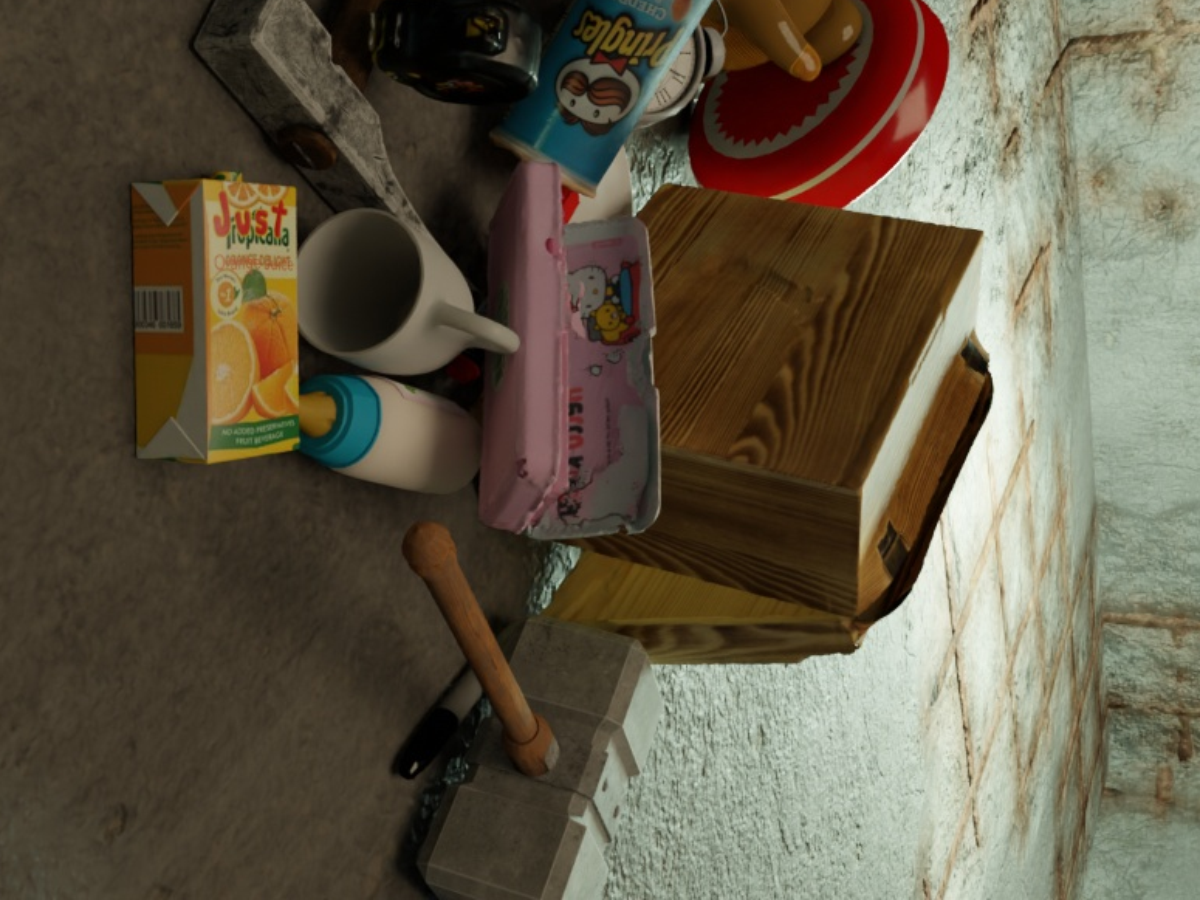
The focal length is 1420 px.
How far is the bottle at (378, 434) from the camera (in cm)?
69.8
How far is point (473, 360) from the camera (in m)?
0.82
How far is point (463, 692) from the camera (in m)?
0.80
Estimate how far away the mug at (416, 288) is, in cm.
69.1
